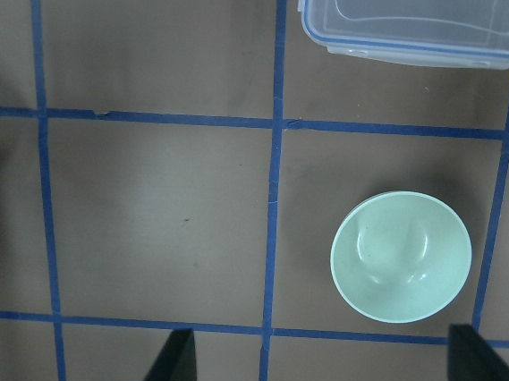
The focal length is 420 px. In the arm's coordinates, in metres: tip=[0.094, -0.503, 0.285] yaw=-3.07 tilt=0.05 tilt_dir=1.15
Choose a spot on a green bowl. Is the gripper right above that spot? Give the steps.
Green bowl: pixel (400, 257)
Spot straight below the gripper: (306, 198)
Error right in the picture ~ 0.101 m
Error up in the picture ~ -0.065 m
Picture right, in the arm's axes = (cos(yaw), sin(yaw)) = (cos(-3.07), sin(-3.07)) = (-0.997, -0.072)
Picture up, in the arm's axes = (-sin(yaw), cos(yaw)) = (0.072, -0.997)
Move = error right * picture right + error up * picture up = 0.101 * (-0.997, -0.072) + (-0.065) * (0.072, -0.997) = (-0.105, 0.058) m
New position = tip + move = (0.094, -0.503) + (-0.105, 0.058) = (-0.011, -0.445) m
Length of the move = sqrt((-0.105)**2 + 0.058**2) = 0.120 m
Lined up (within 0.02 m)? 0.120 >= 0.02, so no
